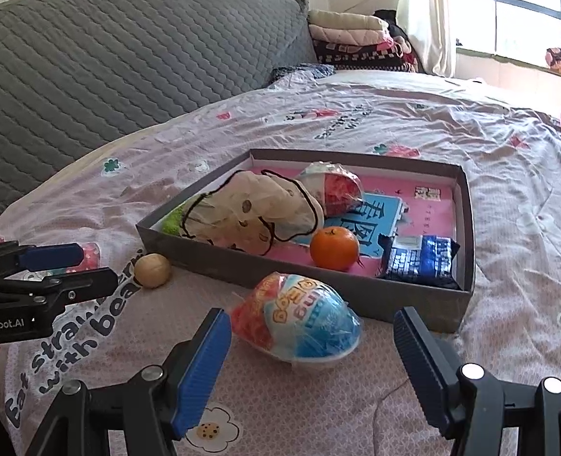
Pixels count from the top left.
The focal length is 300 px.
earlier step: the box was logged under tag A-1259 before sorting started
Camera-wise, the surface at (330, 185) or the blue snack pack at (420, 262), which is closer?
Answer: the blue snack pack at (420, 262)
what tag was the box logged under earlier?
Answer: the box was logged under tag A-1259.
Say the depth of the grey box at (230, 267).
Answer: 23.3 cm
What's the camera's distance to the wrapped egg toy at (335, 189)?
Answer: 27.3 cm
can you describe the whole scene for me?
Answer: a grey open-top box sits on a bed with a patterned sheet, holding a cream bundle with dark trim, a shiny wrapped item, a round orange thing and a blue packet. in front of it is a colourful shiny wrapped object between two dark gripper fingers, with a small brown round thing off to the left. there's a grey quilted headboard and some folded fabric in the background.
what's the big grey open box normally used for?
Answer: holding or storing things
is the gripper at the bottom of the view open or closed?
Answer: it's open
